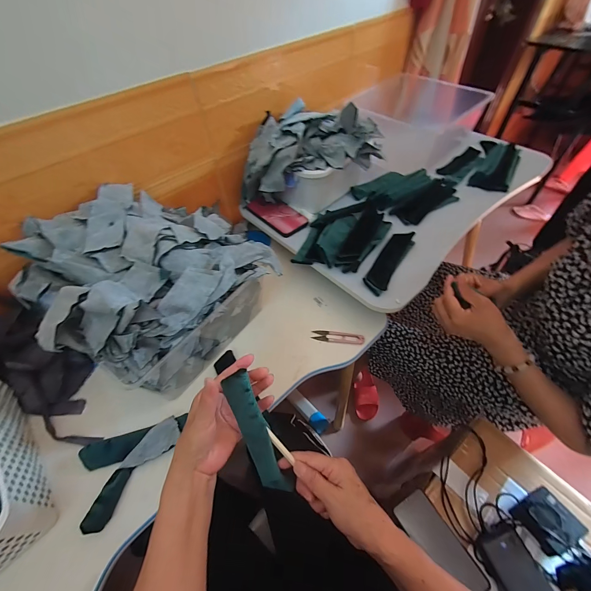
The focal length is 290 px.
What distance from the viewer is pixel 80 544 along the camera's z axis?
40.5 cm

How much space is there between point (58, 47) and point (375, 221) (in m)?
0.66

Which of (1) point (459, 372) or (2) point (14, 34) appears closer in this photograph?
(2) point (14, 34)

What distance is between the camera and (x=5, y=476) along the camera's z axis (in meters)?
0.36

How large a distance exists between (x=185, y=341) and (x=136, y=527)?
11.03 inches

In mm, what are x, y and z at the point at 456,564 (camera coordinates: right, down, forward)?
(288, 481, 512)

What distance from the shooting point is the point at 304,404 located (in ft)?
3.54

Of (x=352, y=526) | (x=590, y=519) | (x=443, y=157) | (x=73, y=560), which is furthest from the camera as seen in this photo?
(x=443, y=157)

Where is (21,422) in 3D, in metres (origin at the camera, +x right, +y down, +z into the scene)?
(-0.451, 0.210, 0.471)

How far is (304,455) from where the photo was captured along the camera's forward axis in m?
0.36

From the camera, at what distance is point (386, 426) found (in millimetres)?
1085

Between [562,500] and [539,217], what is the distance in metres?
1.98

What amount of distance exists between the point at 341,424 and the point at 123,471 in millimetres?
790

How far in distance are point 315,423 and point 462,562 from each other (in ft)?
1.94

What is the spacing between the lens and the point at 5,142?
416mm

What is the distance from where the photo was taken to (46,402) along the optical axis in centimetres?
50.6

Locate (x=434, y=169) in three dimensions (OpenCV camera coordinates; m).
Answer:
(0.405, -0.367, 0.834)

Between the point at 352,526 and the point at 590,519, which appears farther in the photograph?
the point at 590,519

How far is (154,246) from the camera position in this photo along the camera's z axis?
43.5cm

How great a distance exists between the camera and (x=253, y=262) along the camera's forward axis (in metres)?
0.50

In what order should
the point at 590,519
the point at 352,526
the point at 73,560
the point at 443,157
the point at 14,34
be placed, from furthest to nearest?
the point at 443,157
the point at 590,519
the point at 14,34
the point at 73,560
the point at 352,526

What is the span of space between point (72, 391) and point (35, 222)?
30.2cm

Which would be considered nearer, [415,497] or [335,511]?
[335,511]
